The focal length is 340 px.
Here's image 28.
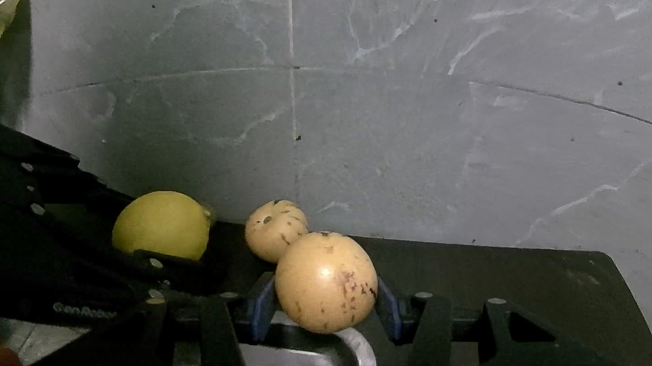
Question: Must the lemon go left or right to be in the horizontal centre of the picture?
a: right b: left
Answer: a

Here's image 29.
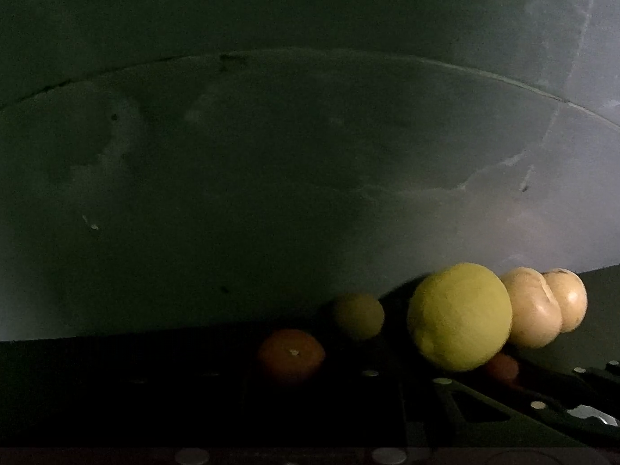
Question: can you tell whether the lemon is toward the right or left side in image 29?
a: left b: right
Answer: b

